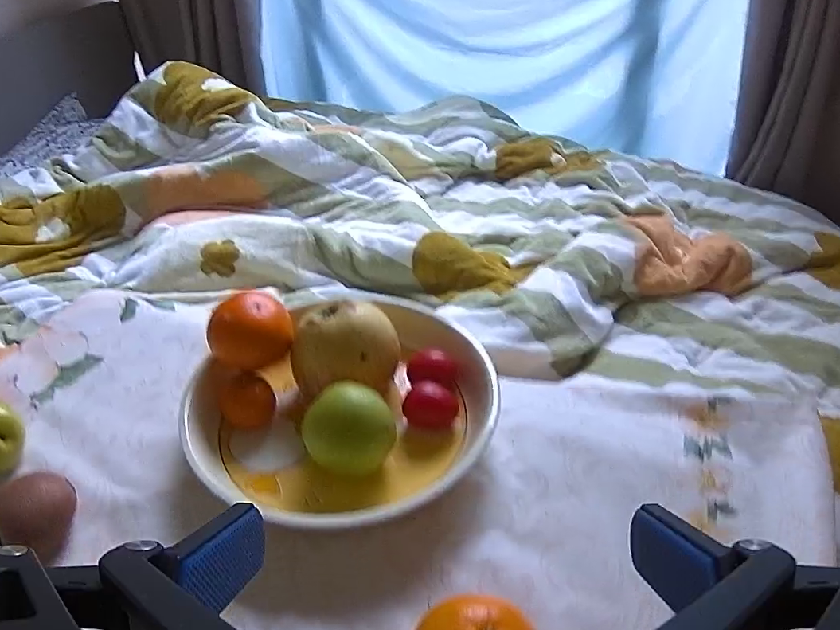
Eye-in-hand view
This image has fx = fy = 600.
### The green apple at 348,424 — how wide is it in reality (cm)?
5.0

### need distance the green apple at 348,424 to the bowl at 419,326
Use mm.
124

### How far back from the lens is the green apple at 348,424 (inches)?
12.5

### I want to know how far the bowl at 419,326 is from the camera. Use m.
0.420

